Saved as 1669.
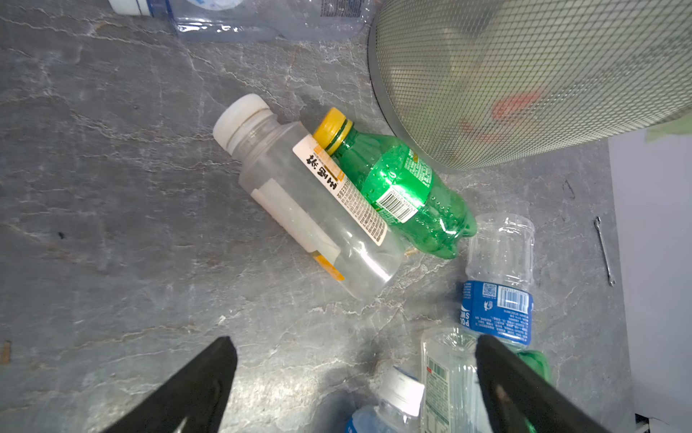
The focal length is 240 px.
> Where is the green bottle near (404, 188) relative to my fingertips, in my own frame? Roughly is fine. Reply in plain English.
Go 2 inches to the right, 1 inch up and 4 inches forward.
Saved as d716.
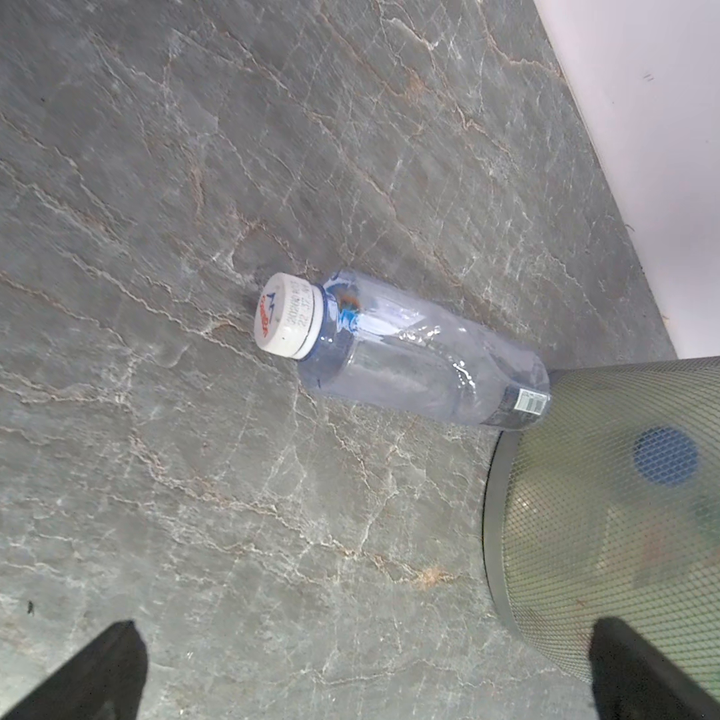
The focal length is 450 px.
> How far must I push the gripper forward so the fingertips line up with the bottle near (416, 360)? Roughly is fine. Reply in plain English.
About 5 inches.
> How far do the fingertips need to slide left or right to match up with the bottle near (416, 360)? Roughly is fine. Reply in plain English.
Estimate: 1 inch to the right.
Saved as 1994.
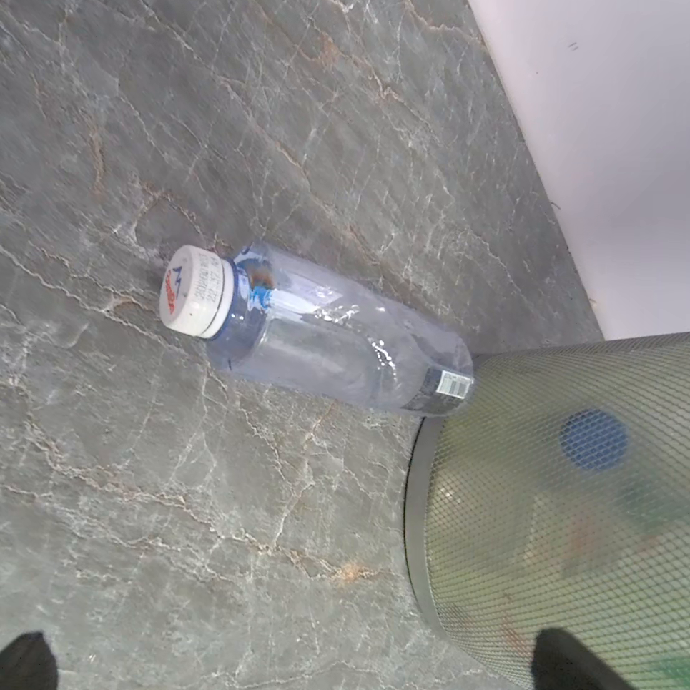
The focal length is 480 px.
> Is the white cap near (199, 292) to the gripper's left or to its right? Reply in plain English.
My answer: left.
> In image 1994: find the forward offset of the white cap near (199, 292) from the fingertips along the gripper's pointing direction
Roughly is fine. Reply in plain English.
About 5 inches along the axis.
